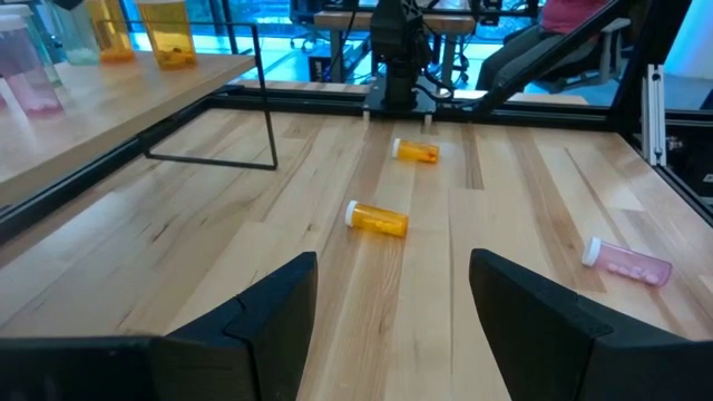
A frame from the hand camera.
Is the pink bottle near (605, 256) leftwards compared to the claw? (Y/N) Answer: N
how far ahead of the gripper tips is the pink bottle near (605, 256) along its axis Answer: 19 centimeters
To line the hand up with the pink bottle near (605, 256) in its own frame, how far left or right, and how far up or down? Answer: 21 centimeters to the right; 10 centimeters down
